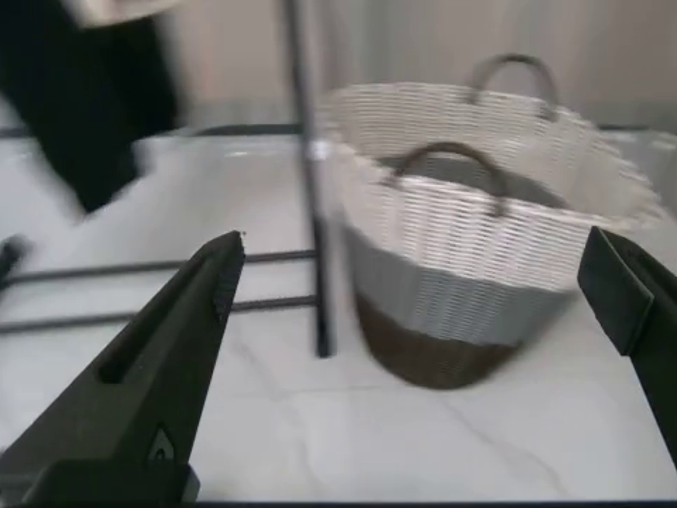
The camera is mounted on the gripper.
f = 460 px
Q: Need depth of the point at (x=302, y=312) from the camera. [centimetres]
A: roughly 101.5 cm
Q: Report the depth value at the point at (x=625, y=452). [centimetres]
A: roughly 76.2 cm
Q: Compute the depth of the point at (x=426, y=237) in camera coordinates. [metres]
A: roughly 0.619 m
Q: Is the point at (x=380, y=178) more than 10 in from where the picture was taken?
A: yep
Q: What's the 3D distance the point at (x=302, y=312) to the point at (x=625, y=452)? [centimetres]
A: roughly 67.5 cm
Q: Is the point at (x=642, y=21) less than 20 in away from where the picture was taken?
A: nope
